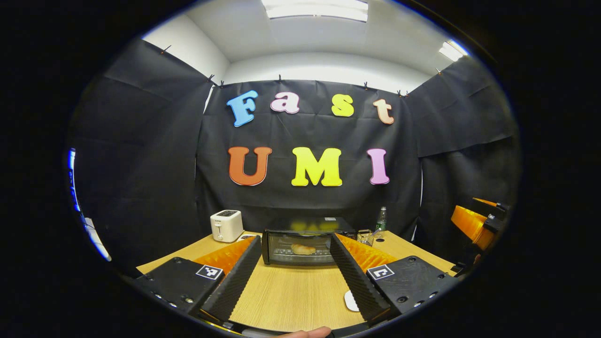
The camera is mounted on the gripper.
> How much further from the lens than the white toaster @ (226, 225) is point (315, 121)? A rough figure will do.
44 centimetres
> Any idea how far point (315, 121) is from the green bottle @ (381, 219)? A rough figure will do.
88 centimetres
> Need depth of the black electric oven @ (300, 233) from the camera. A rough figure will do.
47 centimetres
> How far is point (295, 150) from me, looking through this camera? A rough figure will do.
101 centimetres
